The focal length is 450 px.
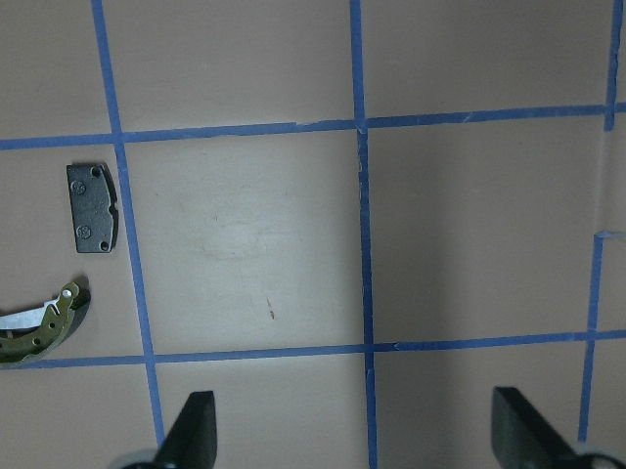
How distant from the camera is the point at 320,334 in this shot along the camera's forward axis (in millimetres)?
491

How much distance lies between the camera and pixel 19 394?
1.663ft

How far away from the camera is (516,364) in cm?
49.8

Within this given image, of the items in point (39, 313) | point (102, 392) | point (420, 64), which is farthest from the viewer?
point (102, 392)

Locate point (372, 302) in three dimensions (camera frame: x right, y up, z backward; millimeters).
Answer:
(60, -70, -483)

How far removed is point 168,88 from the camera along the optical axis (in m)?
0.436

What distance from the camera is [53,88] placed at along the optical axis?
436 mm

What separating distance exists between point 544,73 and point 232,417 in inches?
19.05

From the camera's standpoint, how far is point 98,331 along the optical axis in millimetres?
490

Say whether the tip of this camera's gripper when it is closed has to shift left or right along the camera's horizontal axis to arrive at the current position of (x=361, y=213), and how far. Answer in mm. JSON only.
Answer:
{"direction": "right", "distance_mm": 34}

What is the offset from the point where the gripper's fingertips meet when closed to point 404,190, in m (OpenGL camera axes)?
(0.077, 0.104, -0.296)

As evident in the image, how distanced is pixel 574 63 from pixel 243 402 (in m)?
0.486

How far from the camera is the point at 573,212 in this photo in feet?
1.512

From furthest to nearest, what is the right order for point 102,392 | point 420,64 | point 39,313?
point 102,392, point 39,313, point 420,64

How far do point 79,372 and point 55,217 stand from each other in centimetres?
17.5

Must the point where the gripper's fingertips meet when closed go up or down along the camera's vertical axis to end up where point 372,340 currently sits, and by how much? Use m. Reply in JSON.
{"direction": "down", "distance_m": 0.056}

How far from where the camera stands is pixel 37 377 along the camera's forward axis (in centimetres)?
50.2

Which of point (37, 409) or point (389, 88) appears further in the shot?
point (37, 409)

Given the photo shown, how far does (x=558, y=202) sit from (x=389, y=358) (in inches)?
9.38

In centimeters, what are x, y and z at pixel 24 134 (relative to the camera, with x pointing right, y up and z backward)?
(-28.6, 10.1, -44.5)

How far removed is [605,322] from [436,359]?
185 millimetres

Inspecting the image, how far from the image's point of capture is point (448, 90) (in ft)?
1.429

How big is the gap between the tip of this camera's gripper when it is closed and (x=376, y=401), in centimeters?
37.5

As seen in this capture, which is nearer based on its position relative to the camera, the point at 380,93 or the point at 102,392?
the point at 380,93

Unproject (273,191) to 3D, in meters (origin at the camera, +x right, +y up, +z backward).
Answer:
(-0.042, 0.046, -0.457)

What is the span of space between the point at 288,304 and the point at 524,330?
25.7 cm
